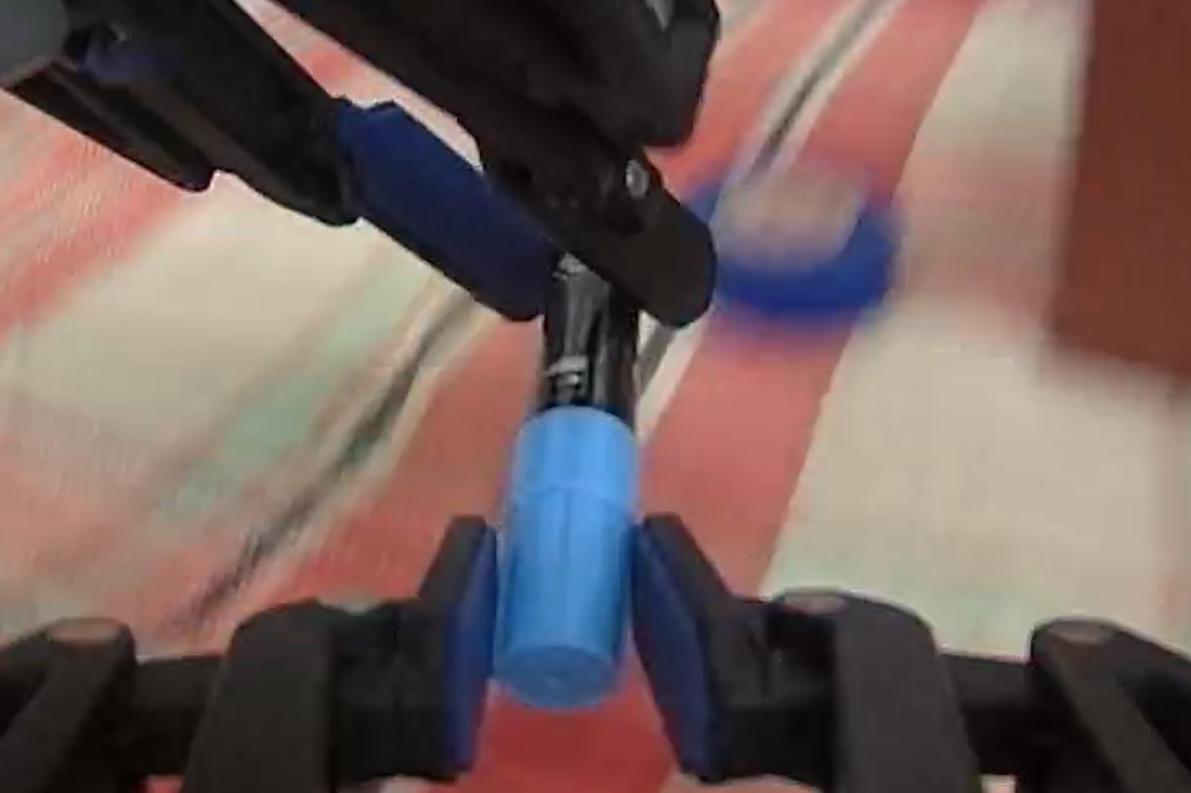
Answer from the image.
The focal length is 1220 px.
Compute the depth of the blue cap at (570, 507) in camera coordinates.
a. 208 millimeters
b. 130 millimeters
b
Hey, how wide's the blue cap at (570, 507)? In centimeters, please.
1.3 centimeters.
